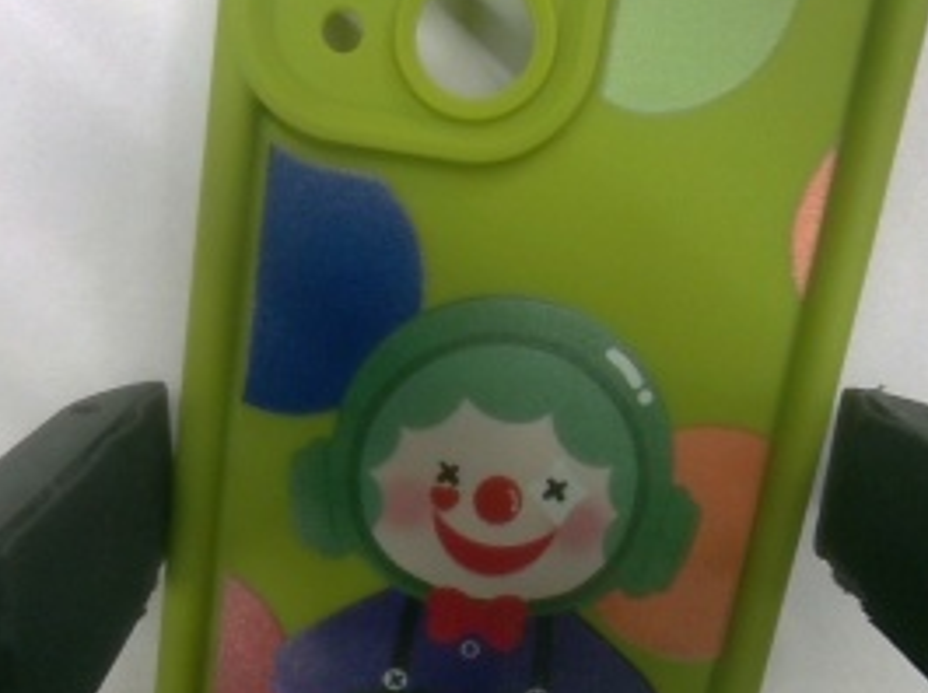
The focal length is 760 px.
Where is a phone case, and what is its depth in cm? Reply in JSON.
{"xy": [555, 141], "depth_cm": 8.4}
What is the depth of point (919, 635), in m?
0.07
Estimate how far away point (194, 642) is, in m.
0.10
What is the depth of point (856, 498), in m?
0.08
